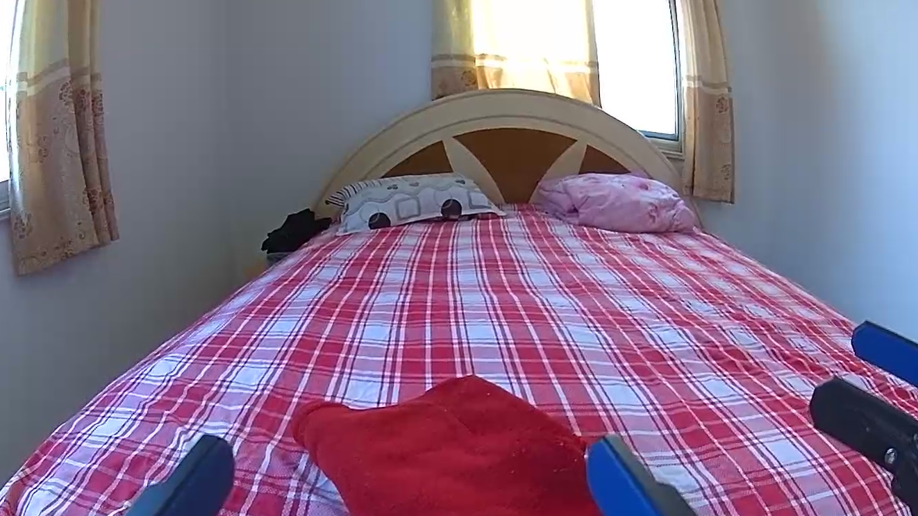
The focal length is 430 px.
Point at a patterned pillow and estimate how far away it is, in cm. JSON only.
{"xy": [414, 201], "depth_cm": 149.3}
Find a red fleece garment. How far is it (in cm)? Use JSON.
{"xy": [455, 489], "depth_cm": 30.0}
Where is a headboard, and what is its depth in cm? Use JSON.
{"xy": [504, 121], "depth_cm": 174.5}
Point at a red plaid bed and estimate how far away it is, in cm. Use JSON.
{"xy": [560, 302], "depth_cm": 77.3}
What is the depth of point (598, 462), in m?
0.10
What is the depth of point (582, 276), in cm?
92.3
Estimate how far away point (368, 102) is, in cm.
186.2
